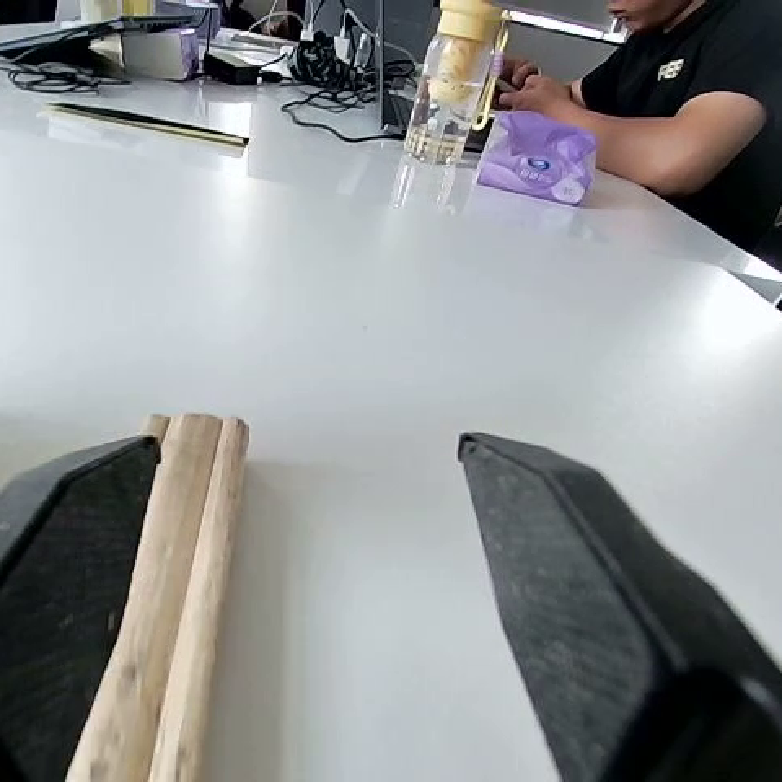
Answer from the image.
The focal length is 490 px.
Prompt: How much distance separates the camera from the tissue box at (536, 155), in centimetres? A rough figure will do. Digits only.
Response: 54

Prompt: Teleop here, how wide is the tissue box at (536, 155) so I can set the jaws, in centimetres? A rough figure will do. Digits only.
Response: 12

